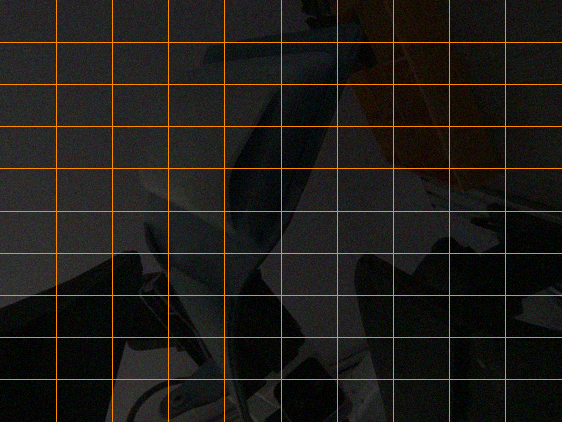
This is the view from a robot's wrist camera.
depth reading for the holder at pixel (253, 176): 5.1 inches
